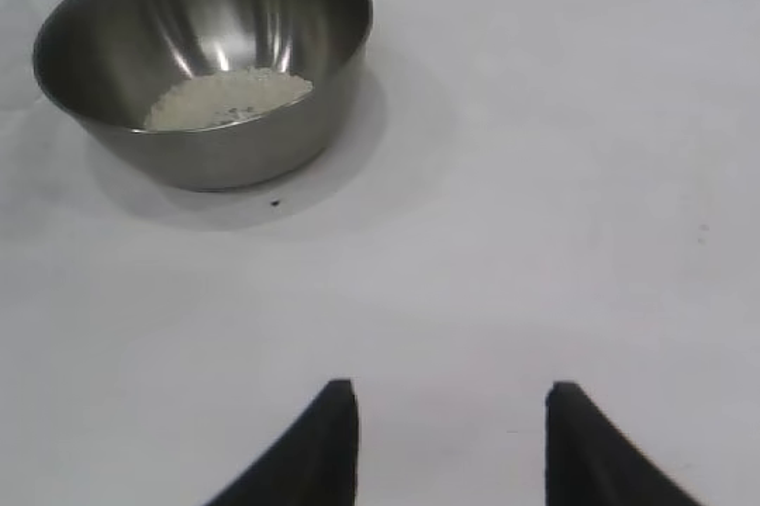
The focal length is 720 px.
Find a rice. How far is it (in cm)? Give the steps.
Position in the image: (227, 97)
Edges: (148, 114), (311, 81)
Size in the image = √((311 − 148)² + (114 − 81)²) = 166 px
True size ≈ 11.0 cm
Distance = focal length × true size / size in the image = 720 × 11.0 / 166 = 47.7 cm
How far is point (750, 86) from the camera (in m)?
0.516
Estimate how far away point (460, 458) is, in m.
0.331
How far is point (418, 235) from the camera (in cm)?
42.1
